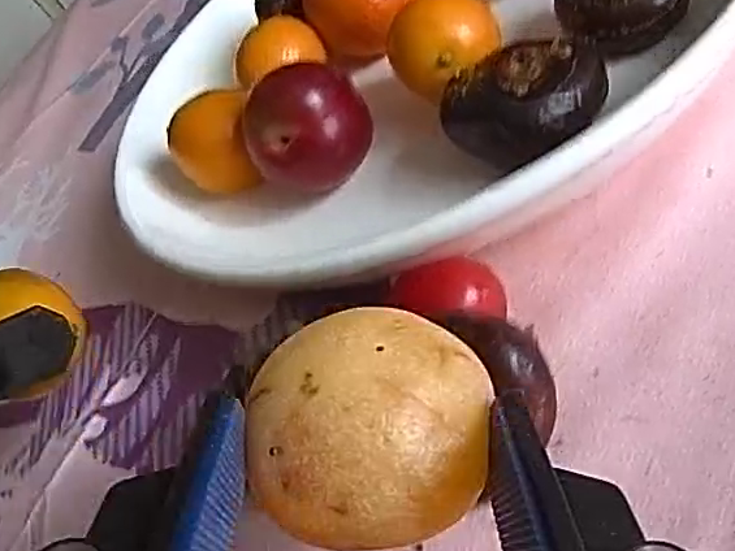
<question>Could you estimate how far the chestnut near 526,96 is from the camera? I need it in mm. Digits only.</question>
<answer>201</answer>
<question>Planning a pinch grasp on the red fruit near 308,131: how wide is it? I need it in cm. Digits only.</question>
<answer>4.0</answer>
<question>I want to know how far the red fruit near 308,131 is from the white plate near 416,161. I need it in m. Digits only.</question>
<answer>0.035</answer>
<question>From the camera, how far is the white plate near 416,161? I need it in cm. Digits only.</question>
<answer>24.5</answer>
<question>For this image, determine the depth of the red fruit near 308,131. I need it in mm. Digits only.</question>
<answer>235</answer>
